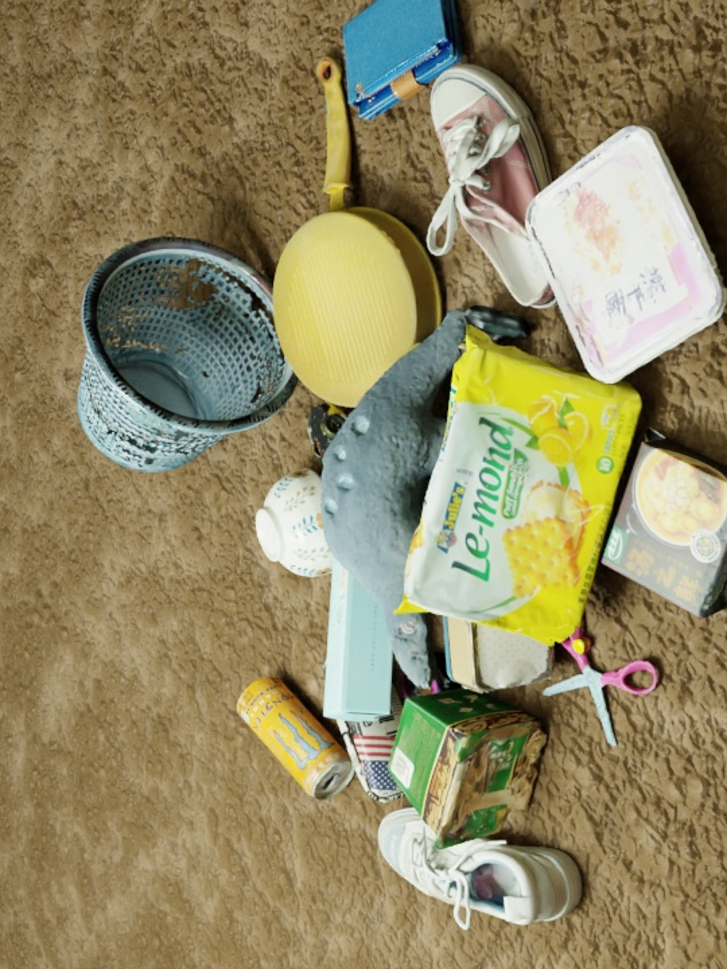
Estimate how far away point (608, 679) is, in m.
1.08
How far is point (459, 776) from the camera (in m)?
1.09
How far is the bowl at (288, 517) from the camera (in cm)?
127.9
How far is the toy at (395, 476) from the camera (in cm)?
114.2
